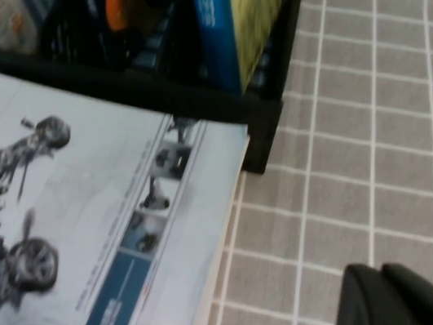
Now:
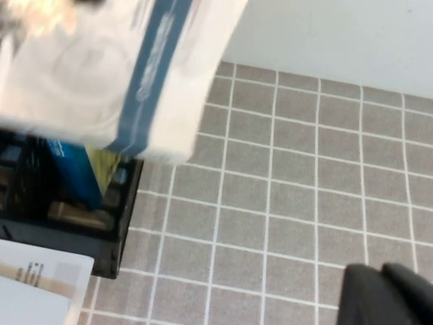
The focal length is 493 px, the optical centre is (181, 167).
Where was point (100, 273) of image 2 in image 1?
[248, 166]
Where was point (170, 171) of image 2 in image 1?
[313, 73]
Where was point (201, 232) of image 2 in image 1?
[356, 132]
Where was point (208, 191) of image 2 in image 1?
[359, 93]
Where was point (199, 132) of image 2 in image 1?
[341, 38]
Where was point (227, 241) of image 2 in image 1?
[387, 141]
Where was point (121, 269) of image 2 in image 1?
[268, 166]
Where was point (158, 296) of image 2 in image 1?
[313, 194]
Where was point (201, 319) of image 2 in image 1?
[366, 218]
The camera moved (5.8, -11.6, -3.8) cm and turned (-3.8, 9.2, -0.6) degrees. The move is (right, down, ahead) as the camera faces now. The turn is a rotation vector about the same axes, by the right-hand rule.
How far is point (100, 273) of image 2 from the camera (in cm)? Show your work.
In image 1: (248, 166)
Lens distortion: small
Without the rotation = (248, 166) rotated by (3.8, -9.2, 0.6) degrees = (169, 134)
Shift in y = 134 - 273 = -139 px
Pixels from centre = 134 - 167 = -33 px
Depth = (focal length · move down - pixels from centre · move ahead) / shift = (493 · (-11.6) - (-33) · (-3.8)) / (-139) = (-5718.8 - 125.4) / (-139) = -5844.2 / (-139) = 42.0 cm
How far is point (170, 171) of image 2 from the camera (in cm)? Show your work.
In image 1: (313, 73)
Lens distortion: small
Without the rotation = (313, 73) rotated by (3.8, -9.2, 0.6) degrees = (233, 43)
Shift in y = 43 - 171 = -128 px
Pixels from centre = 43 - 167 = -124 px
Depth = (focal length · move down - pixels from centre · move ahead) / shift = (493 · (-11.6) - (-124) · (-3.8)) / (-128) = (-5718.8 - 471.2) / (-128) = -6190 / (-128) = 48.4 cm
